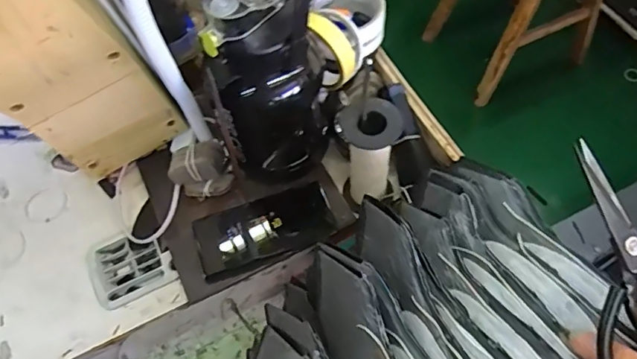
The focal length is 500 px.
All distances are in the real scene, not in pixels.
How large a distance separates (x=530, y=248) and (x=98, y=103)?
1.453 ft

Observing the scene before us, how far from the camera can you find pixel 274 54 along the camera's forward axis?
445mm

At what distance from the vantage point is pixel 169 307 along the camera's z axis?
1.797 feet

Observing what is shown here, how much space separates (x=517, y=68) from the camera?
1604mm

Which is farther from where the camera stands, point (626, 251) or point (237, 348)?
point (237, 348)

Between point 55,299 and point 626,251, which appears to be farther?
point 55,299

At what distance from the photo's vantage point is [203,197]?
59.7cm

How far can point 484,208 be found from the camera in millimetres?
457

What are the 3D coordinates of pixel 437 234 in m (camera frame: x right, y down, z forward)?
(0.102, 0.048, 0.432)

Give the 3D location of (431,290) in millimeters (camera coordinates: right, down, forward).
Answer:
(85, 83, 378)

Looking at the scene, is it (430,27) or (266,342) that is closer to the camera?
(266,342)

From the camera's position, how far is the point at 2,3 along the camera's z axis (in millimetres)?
372

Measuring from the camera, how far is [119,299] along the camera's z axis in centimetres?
55.3

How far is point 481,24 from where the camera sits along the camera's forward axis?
1.750 m

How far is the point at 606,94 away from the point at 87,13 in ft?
5.543

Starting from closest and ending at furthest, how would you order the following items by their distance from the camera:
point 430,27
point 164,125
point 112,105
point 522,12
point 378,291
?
point 378,291
point 112,105
point 164,125
point 522,12
point 430,27

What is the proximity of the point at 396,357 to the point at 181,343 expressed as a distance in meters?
0.285

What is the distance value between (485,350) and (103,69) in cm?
42.6

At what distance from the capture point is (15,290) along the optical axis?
568 millimetres

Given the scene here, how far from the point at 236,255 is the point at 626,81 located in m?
1.629

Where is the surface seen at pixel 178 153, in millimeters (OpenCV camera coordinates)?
(-161, -30, 577)

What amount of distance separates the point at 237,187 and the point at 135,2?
0.269 meters

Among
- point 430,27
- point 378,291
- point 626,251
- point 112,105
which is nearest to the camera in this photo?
point 626,251
